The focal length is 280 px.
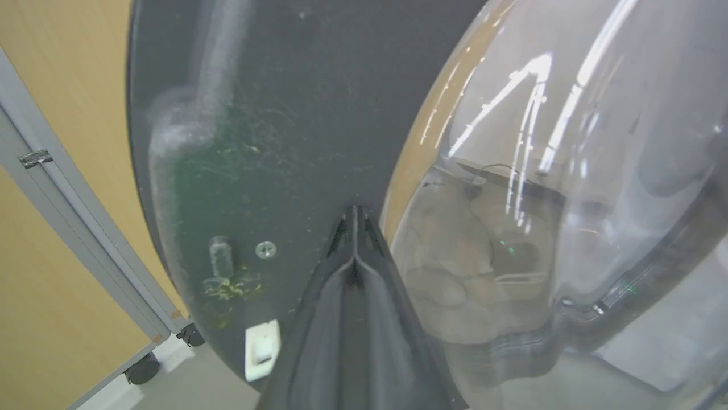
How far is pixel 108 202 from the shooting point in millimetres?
543

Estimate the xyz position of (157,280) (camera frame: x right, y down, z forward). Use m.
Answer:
(-0.480, 0.192, 0.640)

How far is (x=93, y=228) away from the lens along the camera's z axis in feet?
1.75

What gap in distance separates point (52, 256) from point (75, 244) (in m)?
0.04

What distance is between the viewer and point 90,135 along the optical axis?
1.637 feet

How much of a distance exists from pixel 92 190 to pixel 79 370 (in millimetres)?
408

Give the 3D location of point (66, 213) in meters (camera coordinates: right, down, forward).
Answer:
(-0.557, 0.028, 0.498)

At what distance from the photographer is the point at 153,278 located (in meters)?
0.64

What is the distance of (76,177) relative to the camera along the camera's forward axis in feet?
1.64

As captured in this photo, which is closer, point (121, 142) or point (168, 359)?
point (121, 142)

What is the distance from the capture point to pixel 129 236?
0.58 metres

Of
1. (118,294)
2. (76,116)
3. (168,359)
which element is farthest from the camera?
(168,359)

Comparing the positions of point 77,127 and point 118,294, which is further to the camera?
point 118,294

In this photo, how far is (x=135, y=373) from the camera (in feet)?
2.12

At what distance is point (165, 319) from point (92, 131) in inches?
18.27

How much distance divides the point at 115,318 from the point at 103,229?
212 millimetres

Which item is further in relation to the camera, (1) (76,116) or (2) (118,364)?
(2) (118,364)

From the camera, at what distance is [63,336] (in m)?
0.53

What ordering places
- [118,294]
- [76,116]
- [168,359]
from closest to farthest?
[76,116] → [118,294] → [168,359]

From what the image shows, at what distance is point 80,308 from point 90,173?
287mm

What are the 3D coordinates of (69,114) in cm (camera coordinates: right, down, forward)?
(-52.5, -15.1, 47.0)

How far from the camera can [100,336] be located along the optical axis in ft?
1.92

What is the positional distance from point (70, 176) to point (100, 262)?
0.19m
